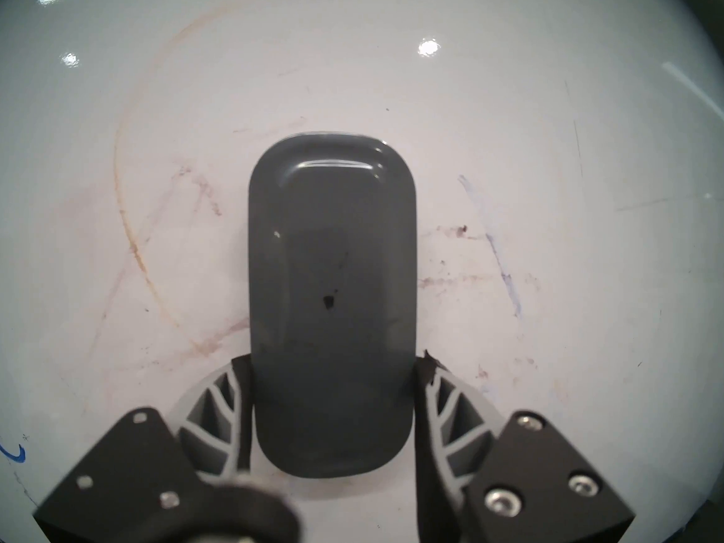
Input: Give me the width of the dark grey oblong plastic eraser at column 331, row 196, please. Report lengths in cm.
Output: 6.0
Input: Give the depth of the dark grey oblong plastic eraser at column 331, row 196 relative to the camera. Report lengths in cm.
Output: 10.0
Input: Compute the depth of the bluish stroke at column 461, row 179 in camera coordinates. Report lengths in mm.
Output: 129
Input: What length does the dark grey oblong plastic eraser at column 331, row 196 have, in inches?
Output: 4.9
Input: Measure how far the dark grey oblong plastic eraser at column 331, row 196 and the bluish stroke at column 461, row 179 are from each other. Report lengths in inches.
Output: 2.6
